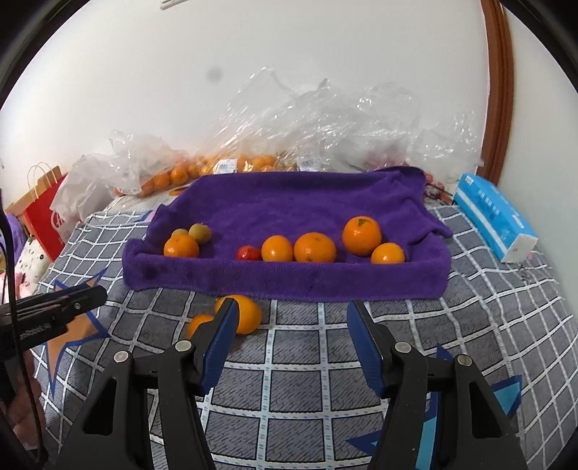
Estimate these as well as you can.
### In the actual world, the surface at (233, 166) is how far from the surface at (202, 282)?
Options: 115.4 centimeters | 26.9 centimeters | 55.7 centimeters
26.9 centimeters

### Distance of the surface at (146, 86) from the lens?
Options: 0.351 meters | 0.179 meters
0.351 meters

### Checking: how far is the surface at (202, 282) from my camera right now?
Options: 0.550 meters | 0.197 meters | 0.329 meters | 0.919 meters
0.197 meters

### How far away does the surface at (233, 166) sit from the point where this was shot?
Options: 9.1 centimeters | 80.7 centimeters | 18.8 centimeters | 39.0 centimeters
39.0 centimeters

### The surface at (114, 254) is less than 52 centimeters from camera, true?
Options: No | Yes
Yes

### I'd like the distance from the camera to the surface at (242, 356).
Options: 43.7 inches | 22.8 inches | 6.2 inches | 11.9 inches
6.2 inches

